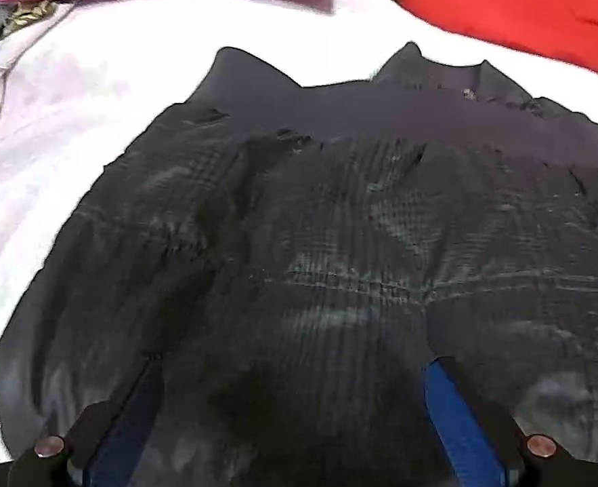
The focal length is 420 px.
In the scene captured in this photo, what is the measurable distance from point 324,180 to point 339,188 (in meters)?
0.01

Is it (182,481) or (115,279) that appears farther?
(115,279)

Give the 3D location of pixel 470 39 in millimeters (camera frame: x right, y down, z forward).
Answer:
(223, -265, 460)

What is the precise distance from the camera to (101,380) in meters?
0.14

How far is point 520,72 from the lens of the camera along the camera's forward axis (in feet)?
1.42

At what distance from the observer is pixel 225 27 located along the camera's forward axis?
1.139 ft

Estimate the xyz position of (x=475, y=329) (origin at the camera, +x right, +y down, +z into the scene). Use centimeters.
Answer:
(7.5, 3.6, 16.2)

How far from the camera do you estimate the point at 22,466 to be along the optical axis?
5.9 centimetres

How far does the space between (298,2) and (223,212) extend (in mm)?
270

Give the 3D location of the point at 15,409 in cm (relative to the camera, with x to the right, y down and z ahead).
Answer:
(-12.3, 7.1, 13.8)

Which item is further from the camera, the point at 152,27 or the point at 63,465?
the point at 152,27

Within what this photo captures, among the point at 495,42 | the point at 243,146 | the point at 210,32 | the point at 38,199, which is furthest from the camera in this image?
the point at 495,42

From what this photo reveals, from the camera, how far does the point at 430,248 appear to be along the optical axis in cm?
18.9

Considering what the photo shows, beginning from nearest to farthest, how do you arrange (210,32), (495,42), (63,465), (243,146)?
(63,465)
(243,146)
(210,32)
(495,42)

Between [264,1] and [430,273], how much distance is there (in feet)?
1.02

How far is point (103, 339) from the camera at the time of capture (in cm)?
15.5

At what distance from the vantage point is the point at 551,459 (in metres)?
0.06

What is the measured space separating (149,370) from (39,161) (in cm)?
31.8

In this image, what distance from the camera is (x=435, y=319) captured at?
0.556 feet

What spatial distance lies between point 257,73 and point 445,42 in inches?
10.76

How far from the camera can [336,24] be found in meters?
0.36

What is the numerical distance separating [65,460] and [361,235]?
0.524 ft

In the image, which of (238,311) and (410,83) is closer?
(238,311)
